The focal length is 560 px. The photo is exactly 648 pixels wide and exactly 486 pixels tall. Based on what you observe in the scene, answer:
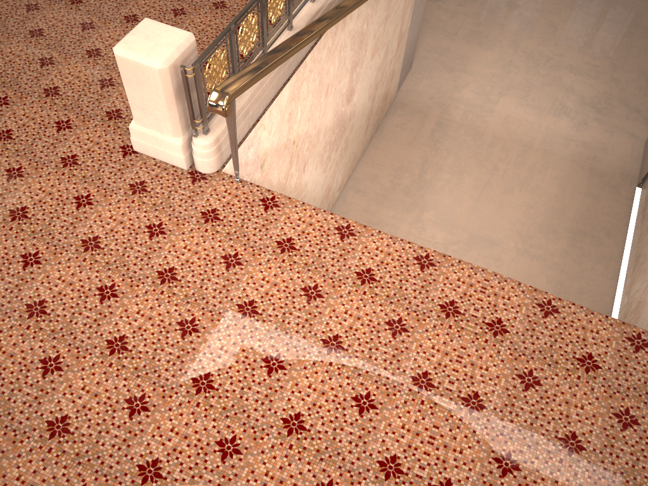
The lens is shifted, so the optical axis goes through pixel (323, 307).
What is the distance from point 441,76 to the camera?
935cm

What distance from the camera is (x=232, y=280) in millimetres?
3511

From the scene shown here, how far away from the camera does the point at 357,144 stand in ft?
25.3

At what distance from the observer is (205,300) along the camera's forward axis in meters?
3.43

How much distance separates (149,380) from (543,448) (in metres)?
2.22

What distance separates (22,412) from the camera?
3010 millimetres

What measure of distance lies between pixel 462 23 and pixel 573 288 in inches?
228

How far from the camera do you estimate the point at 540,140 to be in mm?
8674

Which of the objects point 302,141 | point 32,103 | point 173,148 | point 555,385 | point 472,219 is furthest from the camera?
point 472,219

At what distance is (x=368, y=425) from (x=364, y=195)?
534cm

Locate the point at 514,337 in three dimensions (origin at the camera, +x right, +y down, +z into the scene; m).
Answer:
(1.17, 0.19, 3.41)

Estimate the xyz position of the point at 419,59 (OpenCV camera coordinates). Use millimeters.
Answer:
(1631, -4233, 9547)

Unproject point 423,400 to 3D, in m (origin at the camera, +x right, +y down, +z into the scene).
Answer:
(0.57, 0.53, 3.17)

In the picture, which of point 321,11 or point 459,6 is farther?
point 459,6

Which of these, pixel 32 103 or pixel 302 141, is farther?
pixel 302 141

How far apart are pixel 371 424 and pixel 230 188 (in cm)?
192

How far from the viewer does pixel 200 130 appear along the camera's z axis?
3.83 m

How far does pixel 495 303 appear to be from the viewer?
353 cm

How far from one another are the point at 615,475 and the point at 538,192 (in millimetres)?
5931

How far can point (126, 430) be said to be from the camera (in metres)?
2.99

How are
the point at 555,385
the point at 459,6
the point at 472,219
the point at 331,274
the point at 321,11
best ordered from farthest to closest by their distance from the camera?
the point at 459,6 > the point at 472,219 > the point at 321,11 > the point at 331,274 > the point at 555,385

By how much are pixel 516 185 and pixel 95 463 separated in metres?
7.10

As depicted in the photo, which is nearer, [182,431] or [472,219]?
[182,431]
